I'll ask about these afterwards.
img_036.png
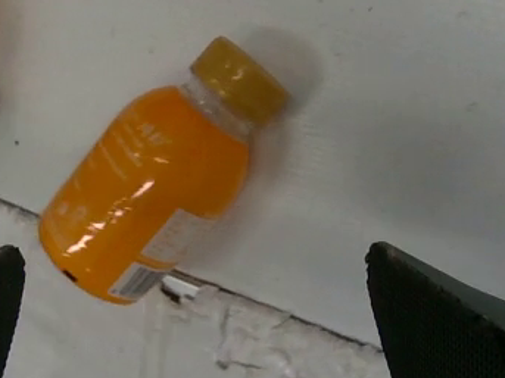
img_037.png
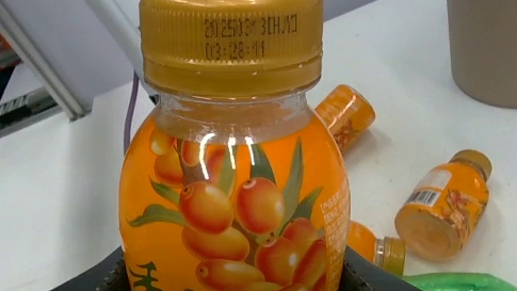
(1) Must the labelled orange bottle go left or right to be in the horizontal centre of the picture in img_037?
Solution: Left
